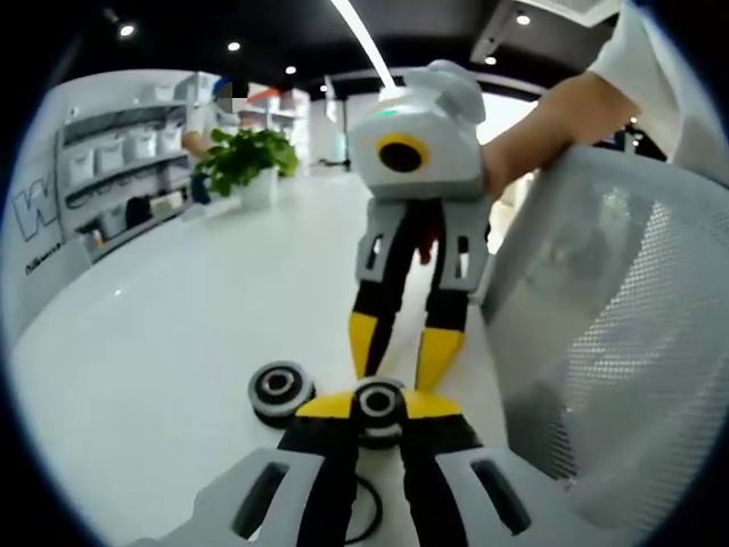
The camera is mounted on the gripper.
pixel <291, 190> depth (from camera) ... 40.7 inches.
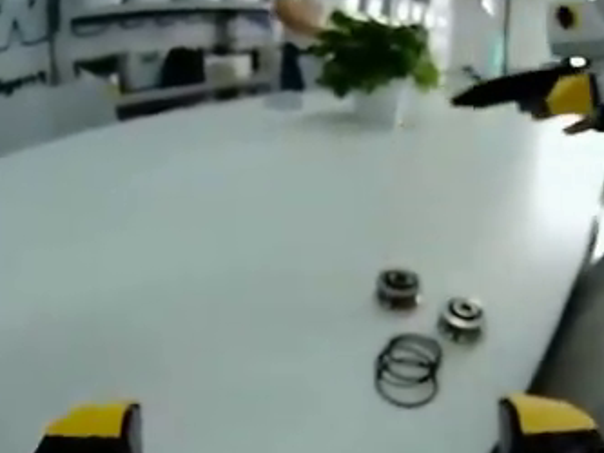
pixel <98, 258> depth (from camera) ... 15.4 inches.
